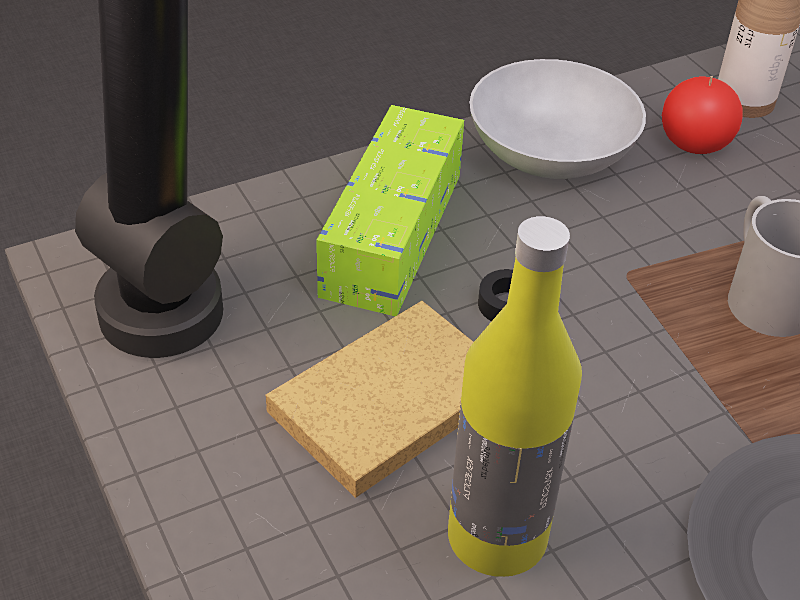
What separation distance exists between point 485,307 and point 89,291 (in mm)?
357

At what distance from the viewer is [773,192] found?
3.950 feet

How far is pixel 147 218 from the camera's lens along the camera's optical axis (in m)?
0.935

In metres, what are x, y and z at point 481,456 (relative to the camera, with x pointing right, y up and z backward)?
(0.054, -0.104, -0.785)

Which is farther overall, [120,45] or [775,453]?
[775,453]

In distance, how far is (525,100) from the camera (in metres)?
1.272

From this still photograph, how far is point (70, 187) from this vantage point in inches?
87.53

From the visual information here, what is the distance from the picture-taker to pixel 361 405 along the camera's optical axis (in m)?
0.954

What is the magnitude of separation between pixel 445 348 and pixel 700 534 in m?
0.258

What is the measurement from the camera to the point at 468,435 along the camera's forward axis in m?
0.786

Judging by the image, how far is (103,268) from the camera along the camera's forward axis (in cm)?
109.3

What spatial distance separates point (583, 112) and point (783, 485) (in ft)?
1.628

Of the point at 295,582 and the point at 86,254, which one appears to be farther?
the point at 86,254

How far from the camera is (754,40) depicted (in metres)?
1.234

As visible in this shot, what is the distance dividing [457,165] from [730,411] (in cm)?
36.7

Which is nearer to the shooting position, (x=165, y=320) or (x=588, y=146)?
(x=165, y=320)

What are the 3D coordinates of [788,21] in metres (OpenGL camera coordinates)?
(0.399, 0.286, -1.215)

